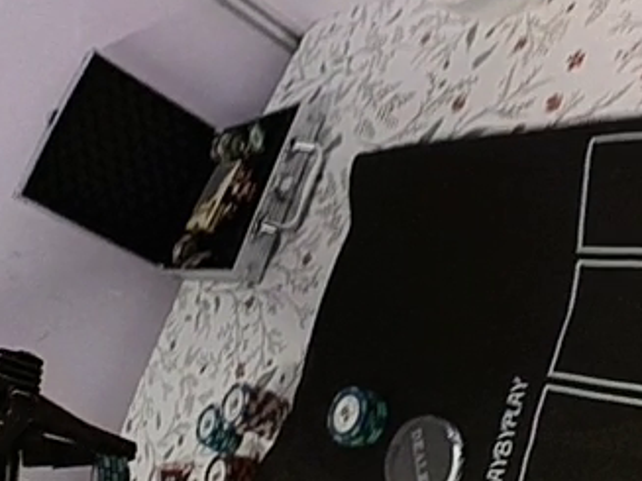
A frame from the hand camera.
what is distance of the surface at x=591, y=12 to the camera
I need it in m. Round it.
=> I'd say 0.47 metres.
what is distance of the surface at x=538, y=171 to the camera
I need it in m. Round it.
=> I'd say 0.42 metres.
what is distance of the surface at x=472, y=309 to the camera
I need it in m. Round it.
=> I'd say 0.43 metres.
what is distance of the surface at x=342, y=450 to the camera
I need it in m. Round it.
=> I'd say 0.47 metres.
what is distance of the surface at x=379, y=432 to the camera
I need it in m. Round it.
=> I'd say 0.45 metres.
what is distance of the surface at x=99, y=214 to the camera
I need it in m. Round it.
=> I'd say 0.79 metres.
